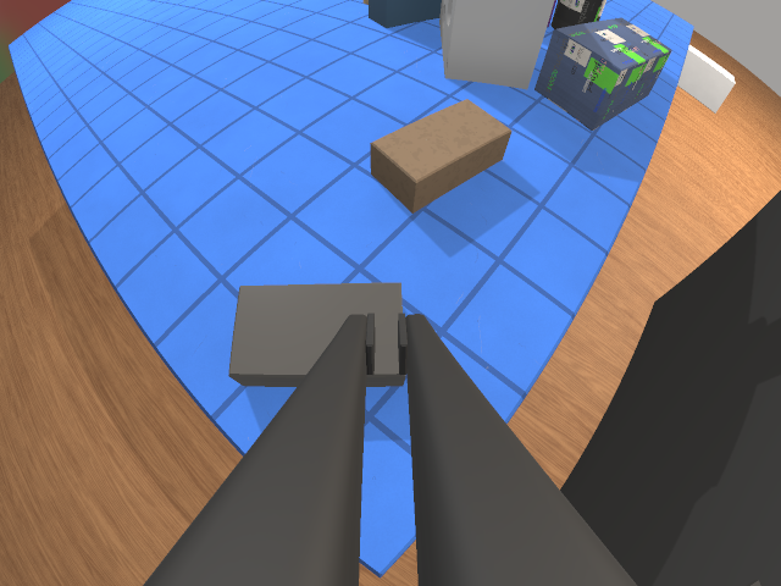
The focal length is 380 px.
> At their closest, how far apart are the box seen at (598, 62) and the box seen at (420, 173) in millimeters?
about 84 mm
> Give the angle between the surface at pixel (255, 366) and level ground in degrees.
about 0°
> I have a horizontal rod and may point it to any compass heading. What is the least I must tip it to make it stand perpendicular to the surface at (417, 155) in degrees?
about 90°
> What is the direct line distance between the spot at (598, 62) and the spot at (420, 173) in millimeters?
about 150 mm
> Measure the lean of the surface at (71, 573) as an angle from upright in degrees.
about 90°
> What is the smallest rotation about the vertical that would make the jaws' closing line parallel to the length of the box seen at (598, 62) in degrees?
about 38°
